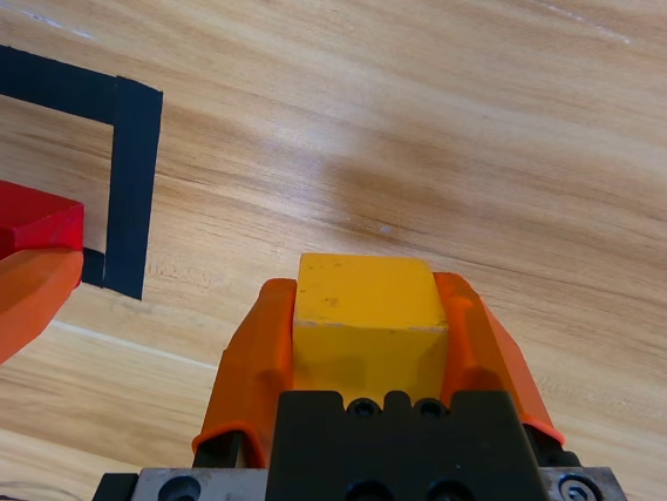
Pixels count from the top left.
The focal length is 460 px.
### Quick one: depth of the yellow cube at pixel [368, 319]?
approx. 120mm

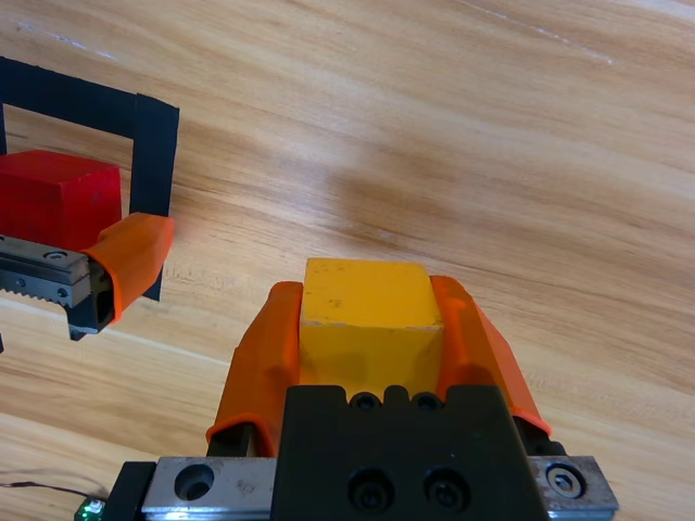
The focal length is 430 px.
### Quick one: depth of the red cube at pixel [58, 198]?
approx. 166mm

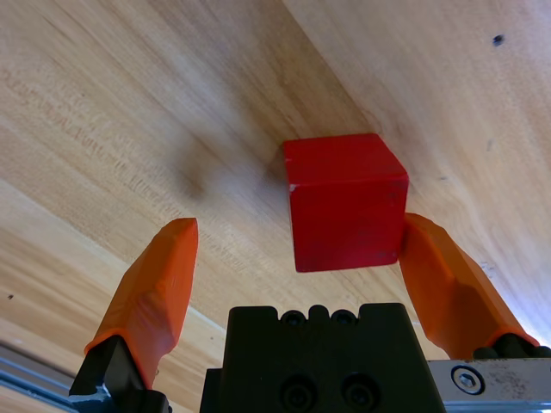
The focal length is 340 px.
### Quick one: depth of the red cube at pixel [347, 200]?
approx. 108mm

